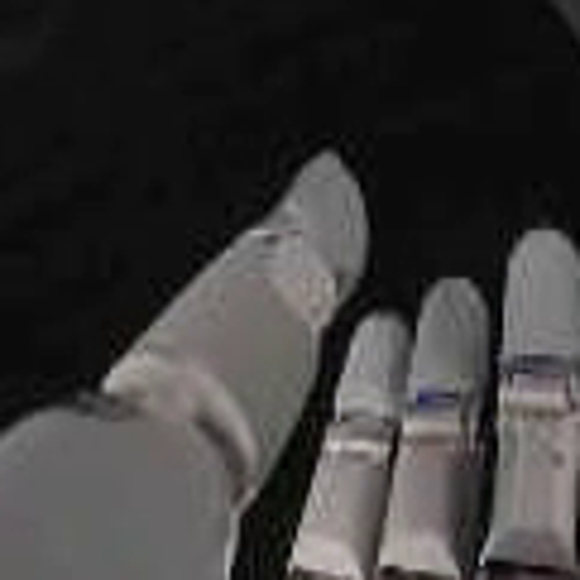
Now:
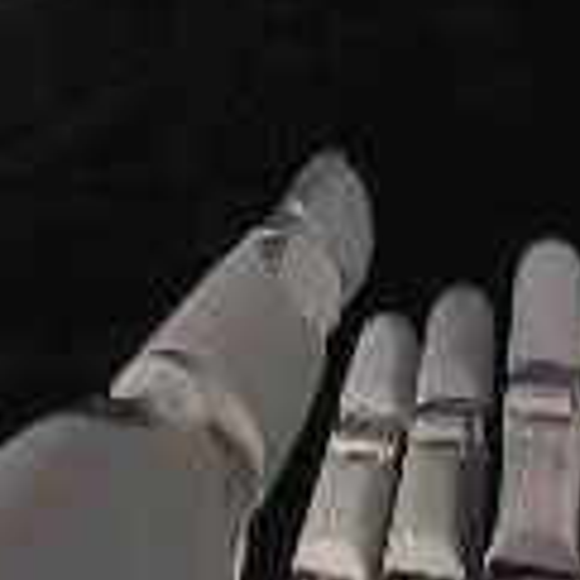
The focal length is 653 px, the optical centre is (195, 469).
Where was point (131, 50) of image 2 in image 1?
[68, 123]
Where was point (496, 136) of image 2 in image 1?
[411, 161]
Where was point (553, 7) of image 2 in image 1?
[457, 33]
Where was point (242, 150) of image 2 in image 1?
[177, 206]
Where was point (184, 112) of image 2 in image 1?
[121, 176]
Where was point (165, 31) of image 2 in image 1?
[98, 102]
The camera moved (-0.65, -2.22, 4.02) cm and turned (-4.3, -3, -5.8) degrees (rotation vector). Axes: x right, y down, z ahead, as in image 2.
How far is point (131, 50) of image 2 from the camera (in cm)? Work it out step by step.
In image 1: (68, 123)
Lens distortion: too large to triangulate
Estimated depth ≈ 85.3 cm
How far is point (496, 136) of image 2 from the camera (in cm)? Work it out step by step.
In image 1: (411, 161)
Lens distortion: too large to triangulate
Estimated depth ≈ 63.4 cm
